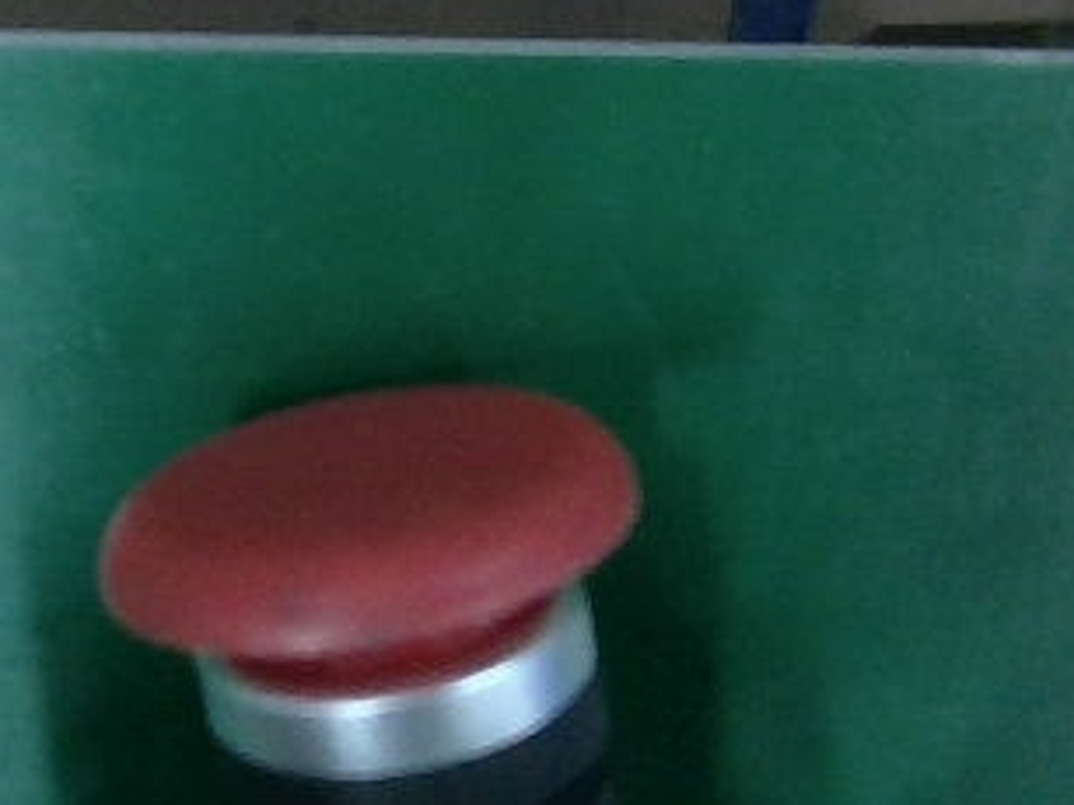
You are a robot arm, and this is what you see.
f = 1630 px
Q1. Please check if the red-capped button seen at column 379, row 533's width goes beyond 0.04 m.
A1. no

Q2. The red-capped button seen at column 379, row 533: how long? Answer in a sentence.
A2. It comes to about 0.041 m.

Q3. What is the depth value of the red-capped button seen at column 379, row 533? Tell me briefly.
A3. 0.120 m.

